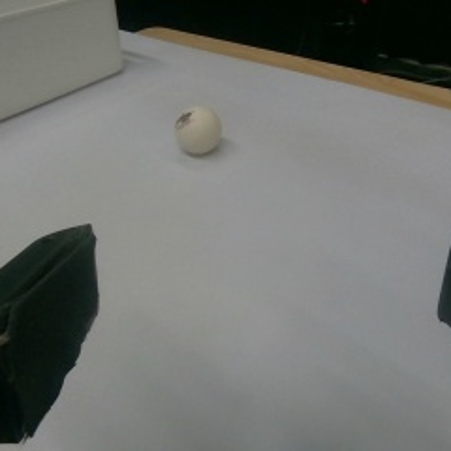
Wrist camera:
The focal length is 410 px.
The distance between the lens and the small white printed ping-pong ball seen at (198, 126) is 33.3 cm.
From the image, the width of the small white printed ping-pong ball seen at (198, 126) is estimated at 3.7 cm.
